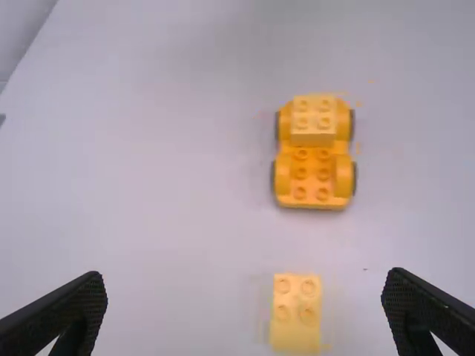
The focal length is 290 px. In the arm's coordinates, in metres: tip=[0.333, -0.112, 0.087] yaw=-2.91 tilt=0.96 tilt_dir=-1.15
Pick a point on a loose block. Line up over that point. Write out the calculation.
Loose block: pixel (295, 312)
Going straight down, the gripper lands at: (288, 307)
Offset right in the image ≈ 0.004 m
Offset up in the image ≈ -0.004 m
Image right, in the arm's axes = (cos(yaw), sin(yaw)) = (cos(-2.91), sin(-2.91)) = (-0.973, -0.230)
Image up, in the arm's axes = (-sin(yaw), cos(yaw)) = (0.230, -0.973)
Move = offset right * image right + offset up * image up = 0.004 * (-0.973, -0.230) + (-0.004) * (0.230, -0.973) = (-0.005, 0.003) m
Goal = tip + move = (0.333, -0.112) + (-0.005, 0.003) = (0.328, -0.109) m
Length of the move = sqrt((-0.005)^2 + 0.003^2) = 0.006 m
Lined up before the move (within 0.02 m)? 0.006 < 0.02, so yes
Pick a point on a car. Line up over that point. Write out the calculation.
Car: pixel (314, 159)
Going straight down, the gripper lands at: (288, 307)
Offset right in the image ≈ 0.029 m
Offset up in the image ≈ 0.104 m
Image right, in the arm's axes = (cos(yaw), sin(yaw)) = (cos(-2.91), sin(-2.91)) = (-0.973, -0.230)
Image up, in the arm's axes = (-sin(yaw), cos(yaw)) = (0.230, -0.973)
Move = offset right * image right + offset up * image up = 0.029 * (-0.973, -0.230) + 0.104 * (0.230, -0.973) = (-0.004, -0.108) m
Goal = tip + move = (0.333, -0.112) + (-0.004, -0.108) = (0.329, -0.220) m
Length of the move = sqrt((-0.004)^2 + (-0.108)^2) = 0.108 m
Lined up before the move (within 0.02 m)? 0.108 >= 0.02, so no
